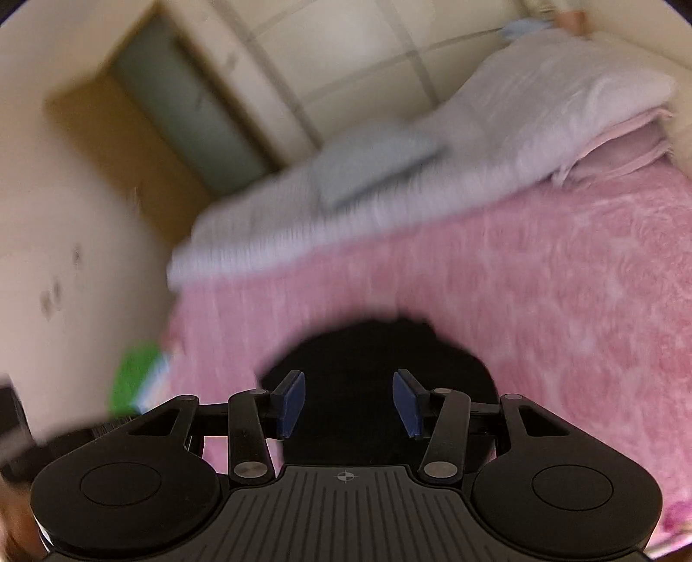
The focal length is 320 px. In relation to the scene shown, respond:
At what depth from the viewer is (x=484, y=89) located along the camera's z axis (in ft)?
2.777

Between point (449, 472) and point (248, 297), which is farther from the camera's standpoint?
point (248, 297)

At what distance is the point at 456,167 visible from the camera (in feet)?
2.464

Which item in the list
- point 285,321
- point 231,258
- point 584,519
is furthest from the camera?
point 231,258

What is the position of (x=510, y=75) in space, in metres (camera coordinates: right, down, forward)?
(0.511, -0.697, 0.731)

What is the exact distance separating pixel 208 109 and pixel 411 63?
1451mm

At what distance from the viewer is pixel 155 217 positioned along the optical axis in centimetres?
197.4

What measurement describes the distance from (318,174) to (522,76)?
0.720 meters

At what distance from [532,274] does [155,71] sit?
2617 millimetres

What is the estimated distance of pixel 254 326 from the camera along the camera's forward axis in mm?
954

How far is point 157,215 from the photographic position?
1.991 metres

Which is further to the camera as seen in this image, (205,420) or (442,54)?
(442,54)

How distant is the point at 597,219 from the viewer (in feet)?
1.841

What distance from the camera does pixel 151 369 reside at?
3.003 feet

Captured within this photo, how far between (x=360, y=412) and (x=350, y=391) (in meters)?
0.052

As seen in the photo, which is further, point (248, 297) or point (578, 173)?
point (248, 297)

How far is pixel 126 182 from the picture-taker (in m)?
1.732

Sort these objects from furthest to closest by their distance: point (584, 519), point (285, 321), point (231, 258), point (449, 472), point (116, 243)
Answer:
point (116, 243) > point (231, 258) > point (285, 321) > point (449, 472) > point (584, 519)

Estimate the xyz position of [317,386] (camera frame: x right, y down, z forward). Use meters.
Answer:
(-0.062, 0.187, 0.687)

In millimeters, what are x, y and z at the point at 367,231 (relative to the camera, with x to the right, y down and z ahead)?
(56, -180, 834)

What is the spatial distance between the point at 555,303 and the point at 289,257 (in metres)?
0.725

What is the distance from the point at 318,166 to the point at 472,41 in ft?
3.771

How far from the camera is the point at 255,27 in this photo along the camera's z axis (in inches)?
48.92
